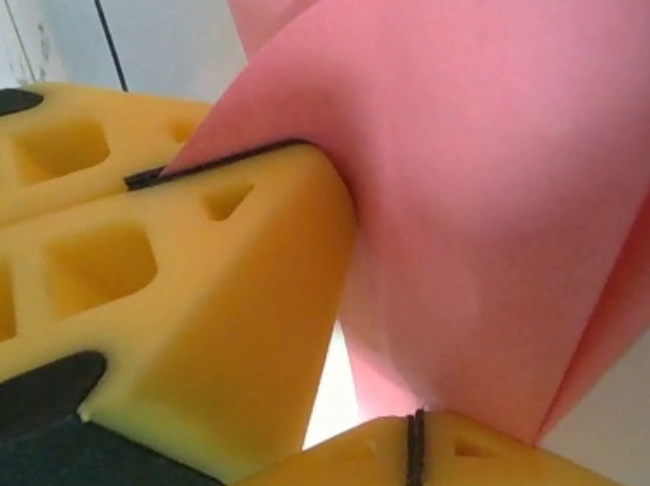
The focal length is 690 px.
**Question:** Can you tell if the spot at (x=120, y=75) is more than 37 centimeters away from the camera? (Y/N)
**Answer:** N

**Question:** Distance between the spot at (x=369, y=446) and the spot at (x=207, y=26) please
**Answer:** about 6.9 centimeters

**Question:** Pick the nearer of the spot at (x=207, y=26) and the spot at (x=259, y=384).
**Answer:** the spot at (x=259, y=384)

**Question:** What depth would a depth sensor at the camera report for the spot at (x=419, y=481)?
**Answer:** about 7.2 centimeters

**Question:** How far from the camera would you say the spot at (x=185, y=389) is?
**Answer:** about 6.7 centimeters

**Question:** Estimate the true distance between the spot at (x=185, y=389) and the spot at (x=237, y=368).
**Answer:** about 0.8 centimeters

